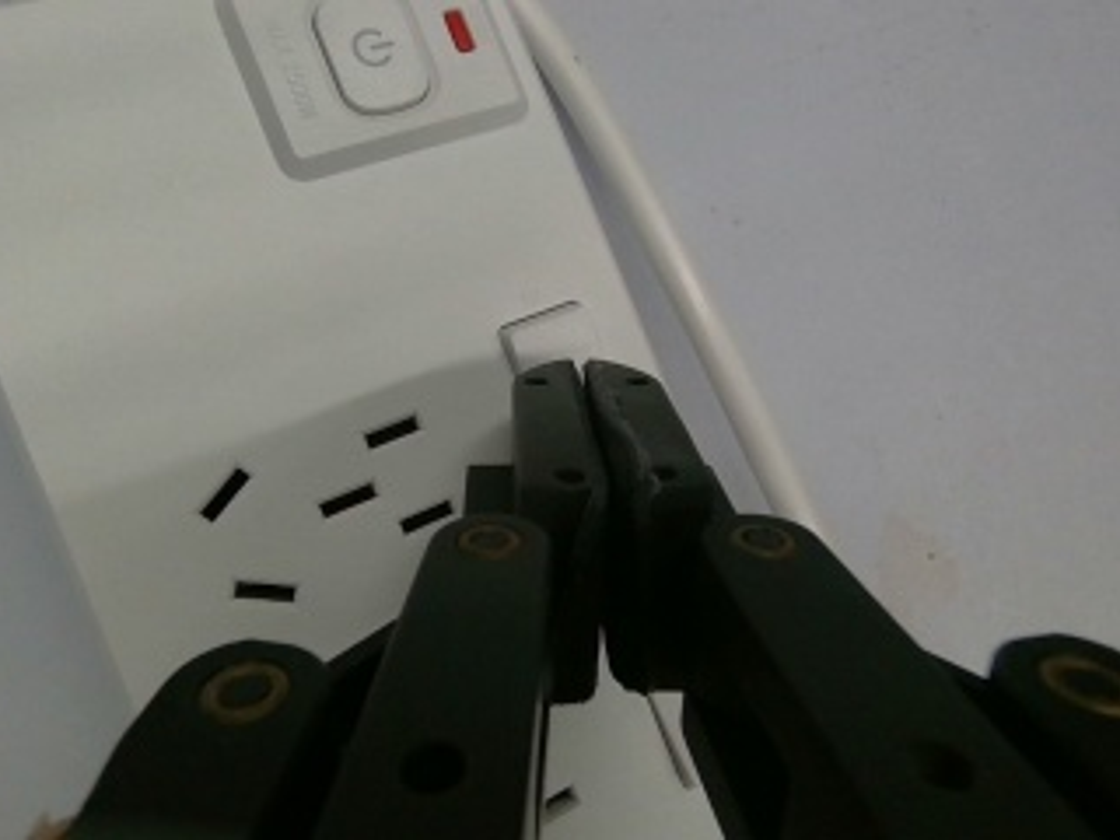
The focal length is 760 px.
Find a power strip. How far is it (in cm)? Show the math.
Location: (257, 201)
Edges: (5, 385), (569, 155)
Apparent span = √((569 − 5)² + (385 − 155)²) = 609 px
True span ≈ 8.3 cm
Depth = focal length × true span / apparent span = 760 × 8.3 / 609 = 10.4 cm
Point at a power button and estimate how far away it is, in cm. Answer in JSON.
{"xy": [376, 96], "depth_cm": 10.7}
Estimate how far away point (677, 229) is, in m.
0.145
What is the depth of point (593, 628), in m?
0.080
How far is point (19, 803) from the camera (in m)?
0.109
